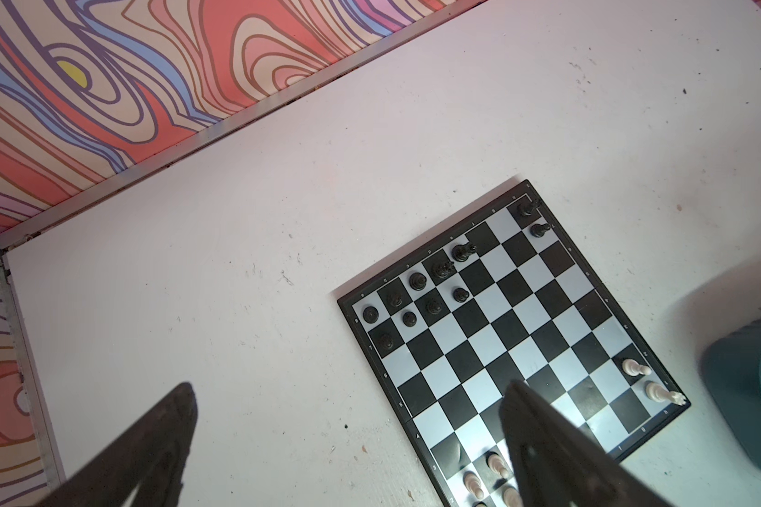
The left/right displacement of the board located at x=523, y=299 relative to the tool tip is 21.0 centimetres to the right.
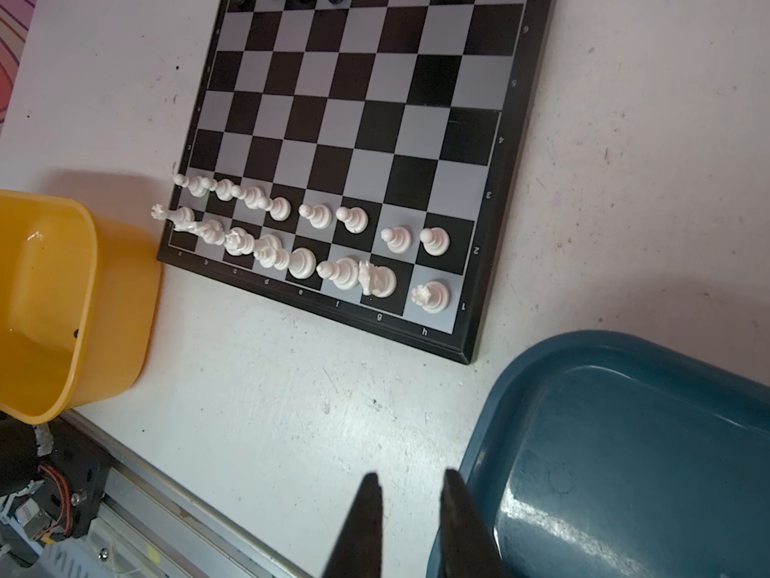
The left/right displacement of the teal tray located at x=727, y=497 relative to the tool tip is 15.5 centimetres to the right.
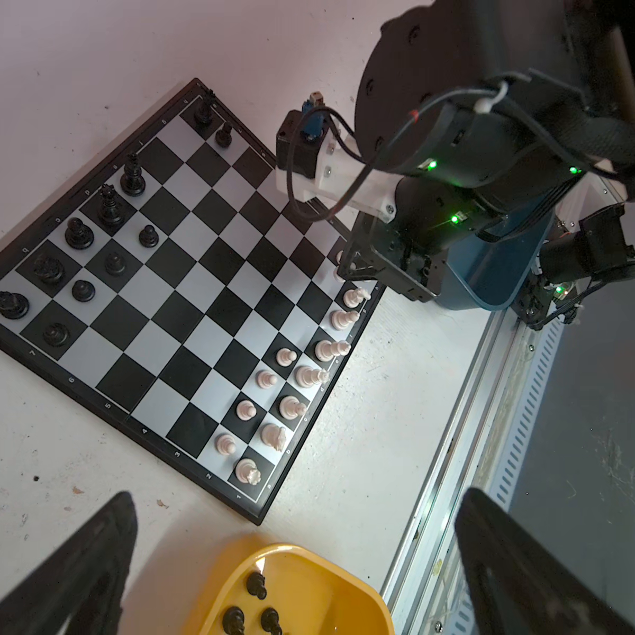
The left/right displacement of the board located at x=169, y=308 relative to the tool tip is 10.3 centimetres to the left.
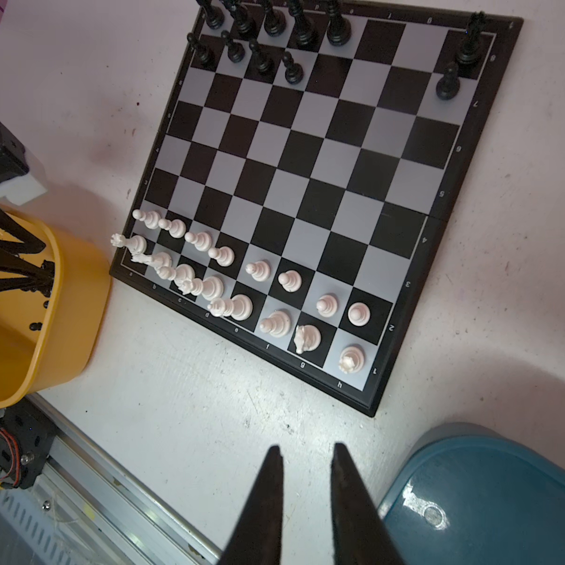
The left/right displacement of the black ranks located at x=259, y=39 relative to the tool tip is 3.5 centimetres to the left.
